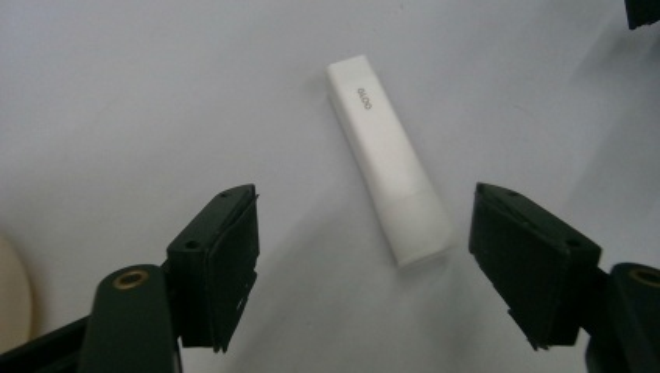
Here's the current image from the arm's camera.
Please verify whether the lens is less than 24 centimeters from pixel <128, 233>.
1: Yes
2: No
1
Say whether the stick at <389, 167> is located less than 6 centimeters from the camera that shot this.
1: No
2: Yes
1
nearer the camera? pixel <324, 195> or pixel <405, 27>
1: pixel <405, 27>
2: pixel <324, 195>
2
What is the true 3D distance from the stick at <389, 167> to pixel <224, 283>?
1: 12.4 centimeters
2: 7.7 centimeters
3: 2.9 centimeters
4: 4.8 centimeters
2
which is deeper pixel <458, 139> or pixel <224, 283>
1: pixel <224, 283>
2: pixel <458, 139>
2
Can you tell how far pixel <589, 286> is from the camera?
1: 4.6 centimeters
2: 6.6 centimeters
2
